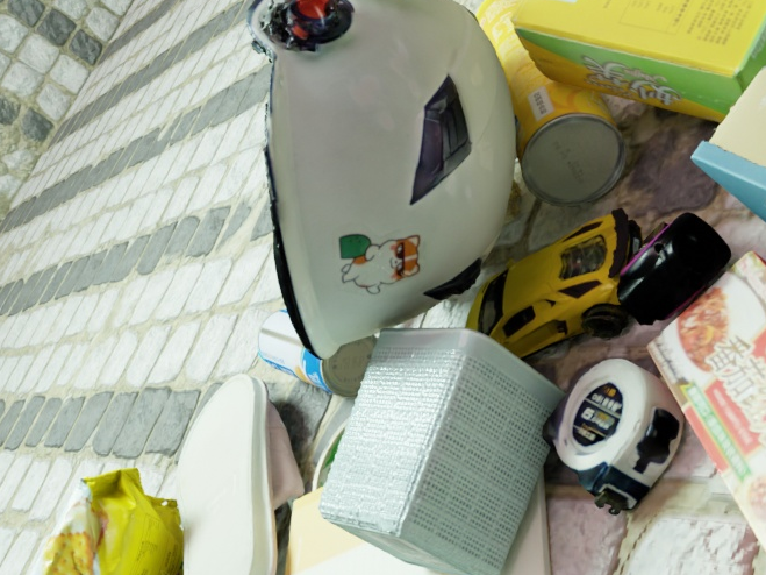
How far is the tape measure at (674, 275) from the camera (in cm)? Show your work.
Endpoints: (624, 311), (715, 230)
Real size ≈ 6.4 cm
Size in pixels = √((715 − 624)² + (311 − 230)²) = 122 px
Focal length ≈ 1070 px
Distance = focal length × real size ÷ size in pixels = 1070 × 6.4 ÷ 122 = 56.1 cm
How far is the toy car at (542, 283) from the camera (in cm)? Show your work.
Endpoints: (464, 325), (640, 230)
Real size ≈ 12.2 cm
Size in pixels = √((640 − 464)² + (325 − 230)²) = 200 px
Distance = focal length × real size ÷ size in pixels = 1070 × 12.2 ÷ 200 = 65.3 cm
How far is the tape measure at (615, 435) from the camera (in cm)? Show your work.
Endpoints: (575, 474), (664, 384)
Real size ≈ 6.5 cm
Size in pixels = √((664 − 575)² + (474 − 384)²) = 127 px
Distance = focal length × real size ÷ size in pixels = 1070 × 6.5 ÷ 127 = 54.8 cm
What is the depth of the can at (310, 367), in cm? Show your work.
Endpoints: (257, 338), (366, 369)
Real size ≈ 8.8 cm
Size in pixels = √((366 − 257)² + (369 − 338)²) = 113 px
Distance = focal length × real size ÷ size in pixels = 1070 × 8.8 ÷ 113 = 83.3 cm
